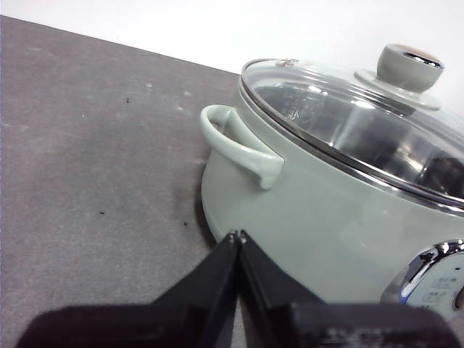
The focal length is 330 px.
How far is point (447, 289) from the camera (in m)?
0.217
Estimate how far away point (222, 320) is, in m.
0.094
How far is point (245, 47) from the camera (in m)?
0.745
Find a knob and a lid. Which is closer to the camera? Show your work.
Knob: at (404, 67), depth ~ 28.7 cm
Lid: at (365, 103), depth ~ 33.0 cm
Compare the depths: 28.7 < 33.0
Closer: knob
